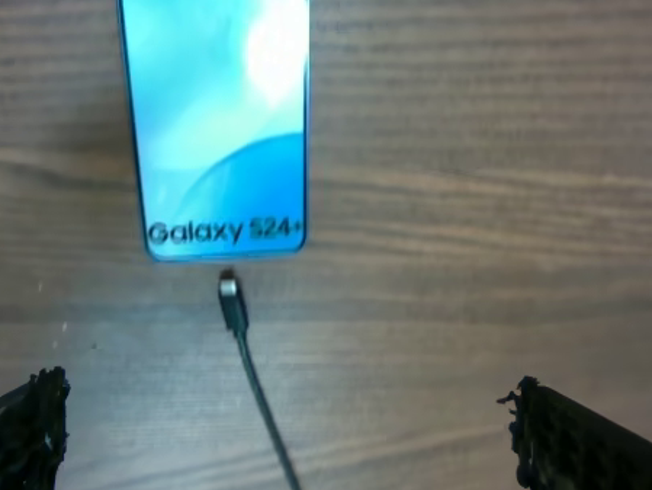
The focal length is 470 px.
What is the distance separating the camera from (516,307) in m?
0.28

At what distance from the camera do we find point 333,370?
10.43 inches

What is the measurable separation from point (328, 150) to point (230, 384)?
0.13 metres

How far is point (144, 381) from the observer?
0.24 meters

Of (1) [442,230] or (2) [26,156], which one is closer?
(2) [26,156]

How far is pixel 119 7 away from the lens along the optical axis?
0.18 m

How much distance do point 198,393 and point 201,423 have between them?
0.02 meters

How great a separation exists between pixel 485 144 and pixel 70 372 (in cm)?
23.8

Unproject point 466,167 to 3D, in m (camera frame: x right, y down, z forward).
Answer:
(0.071, -0.039, 0.243)

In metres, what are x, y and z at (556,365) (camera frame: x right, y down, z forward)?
(0.144, 0.075, 0.303)

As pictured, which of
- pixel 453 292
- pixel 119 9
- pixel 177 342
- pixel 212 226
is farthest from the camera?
pixel 453 292

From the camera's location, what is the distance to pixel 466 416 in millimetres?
300

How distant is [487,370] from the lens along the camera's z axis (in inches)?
11.45

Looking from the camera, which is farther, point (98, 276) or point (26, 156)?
point (98, 276)

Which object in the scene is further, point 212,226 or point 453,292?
point 453,292

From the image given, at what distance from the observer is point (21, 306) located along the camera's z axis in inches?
8.32

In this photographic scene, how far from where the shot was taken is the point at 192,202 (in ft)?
0.68

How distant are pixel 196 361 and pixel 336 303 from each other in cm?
7.9

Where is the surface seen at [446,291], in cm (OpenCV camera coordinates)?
(6.6, 2.6, 26.5)

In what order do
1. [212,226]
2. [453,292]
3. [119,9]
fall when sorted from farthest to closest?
1. [453,292]
2. [212,226]
3. [119,9]

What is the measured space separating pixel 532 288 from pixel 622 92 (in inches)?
4.43

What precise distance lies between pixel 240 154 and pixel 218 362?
11.2 centimetres

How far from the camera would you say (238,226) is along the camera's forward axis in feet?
0.70
